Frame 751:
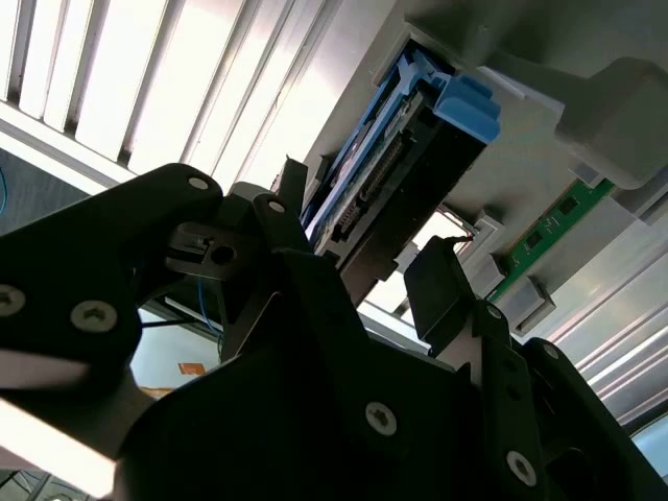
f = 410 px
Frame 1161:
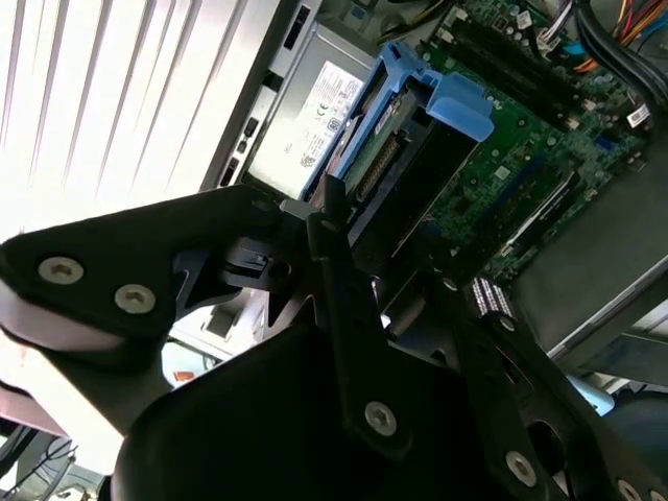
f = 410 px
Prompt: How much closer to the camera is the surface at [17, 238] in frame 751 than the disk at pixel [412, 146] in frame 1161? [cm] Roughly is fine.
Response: 6

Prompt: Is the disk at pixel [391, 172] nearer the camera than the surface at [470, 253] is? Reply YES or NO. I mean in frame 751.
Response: YES

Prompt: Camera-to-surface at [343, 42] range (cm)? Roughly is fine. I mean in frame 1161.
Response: 27

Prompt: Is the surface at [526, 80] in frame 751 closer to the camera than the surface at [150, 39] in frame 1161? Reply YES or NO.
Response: YES

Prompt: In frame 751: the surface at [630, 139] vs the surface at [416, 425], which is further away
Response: surface at [630, 139]

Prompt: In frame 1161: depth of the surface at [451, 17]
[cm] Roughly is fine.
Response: 37

